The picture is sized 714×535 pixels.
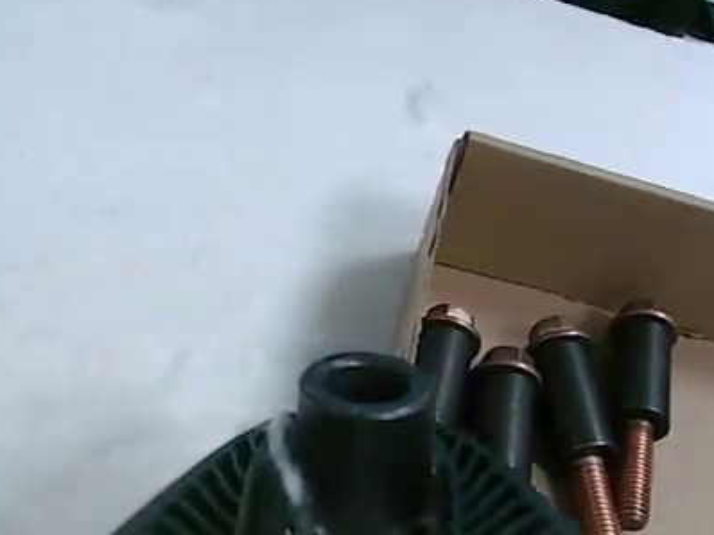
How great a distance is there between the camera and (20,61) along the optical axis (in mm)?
316

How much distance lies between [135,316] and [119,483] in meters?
0.055

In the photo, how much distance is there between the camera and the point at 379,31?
384 millimetres

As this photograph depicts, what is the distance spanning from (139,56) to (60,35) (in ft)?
0.103

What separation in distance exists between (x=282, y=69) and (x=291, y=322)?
0.457 ft

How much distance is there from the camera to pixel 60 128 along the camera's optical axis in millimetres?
294

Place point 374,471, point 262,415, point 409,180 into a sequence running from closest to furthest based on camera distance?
point 374,471, point 262,415, point 409,180

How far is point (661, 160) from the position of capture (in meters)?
0.355

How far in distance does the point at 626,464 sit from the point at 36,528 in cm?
15.4

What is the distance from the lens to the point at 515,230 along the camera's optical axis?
0.261 metres

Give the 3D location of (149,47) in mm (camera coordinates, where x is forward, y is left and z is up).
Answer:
(339, 83, 88)

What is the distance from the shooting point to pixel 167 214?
0.274 meters

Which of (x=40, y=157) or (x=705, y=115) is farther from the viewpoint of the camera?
(x=705, y=115)

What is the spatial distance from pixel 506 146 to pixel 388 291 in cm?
6.1

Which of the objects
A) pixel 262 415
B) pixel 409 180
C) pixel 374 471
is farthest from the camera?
pixel 409 180

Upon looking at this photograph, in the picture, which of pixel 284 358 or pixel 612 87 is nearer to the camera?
pixel 284 358

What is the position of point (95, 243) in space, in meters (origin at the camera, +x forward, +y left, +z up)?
(0.259, 0.082, 0.007)

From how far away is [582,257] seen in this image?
0.863 feet

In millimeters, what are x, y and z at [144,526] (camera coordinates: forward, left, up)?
(104, 27, -34)

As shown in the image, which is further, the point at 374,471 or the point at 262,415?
the point at 262,415

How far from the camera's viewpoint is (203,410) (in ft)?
0.731

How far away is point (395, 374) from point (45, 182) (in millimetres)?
185

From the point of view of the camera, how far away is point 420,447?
4.83 inches
